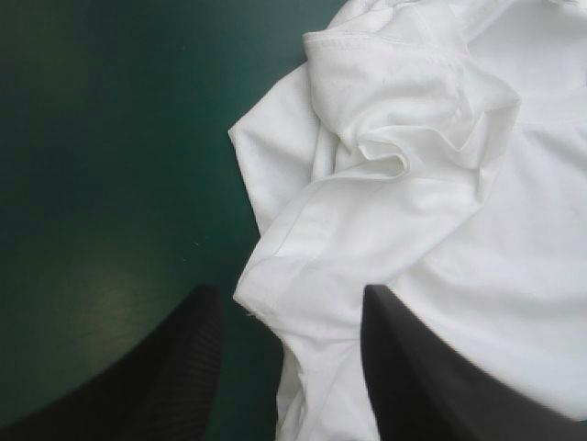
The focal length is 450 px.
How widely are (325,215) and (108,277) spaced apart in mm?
152

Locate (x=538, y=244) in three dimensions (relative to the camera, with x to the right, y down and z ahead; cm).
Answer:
(16.0, 3.0, 29.5)

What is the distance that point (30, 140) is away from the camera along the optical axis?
0.31m

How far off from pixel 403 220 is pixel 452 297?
2.59 inches

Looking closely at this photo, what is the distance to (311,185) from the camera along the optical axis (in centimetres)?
27.0

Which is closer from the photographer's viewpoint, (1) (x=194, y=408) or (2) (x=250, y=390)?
(1) (x=194, y=408)

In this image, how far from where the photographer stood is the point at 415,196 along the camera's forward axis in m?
0.29

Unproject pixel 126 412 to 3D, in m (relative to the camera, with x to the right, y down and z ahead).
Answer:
(-0.023, 0.030, 0.065)

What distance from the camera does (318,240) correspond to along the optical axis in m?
0.28

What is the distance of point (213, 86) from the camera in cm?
30.6

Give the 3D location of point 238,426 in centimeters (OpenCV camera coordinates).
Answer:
(-3.4, 15.2, 30.3)

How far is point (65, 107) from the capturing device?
30.8 cm

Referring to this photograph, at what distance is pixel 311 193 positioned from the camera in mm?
280

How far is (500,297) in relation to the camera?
11.69 inches

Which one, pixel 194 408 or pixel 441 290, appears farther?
pixel 441 290

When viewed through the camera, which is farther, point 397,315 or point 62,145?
point 62,145

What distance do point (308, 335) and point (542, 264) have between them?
0.527 ft

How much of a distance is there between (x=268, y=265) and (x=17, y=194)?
18.1 centimetres

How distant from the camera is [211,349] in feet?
0.35

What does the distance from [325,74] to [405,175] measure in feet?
0.25

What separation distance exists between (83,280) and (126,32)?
169mm
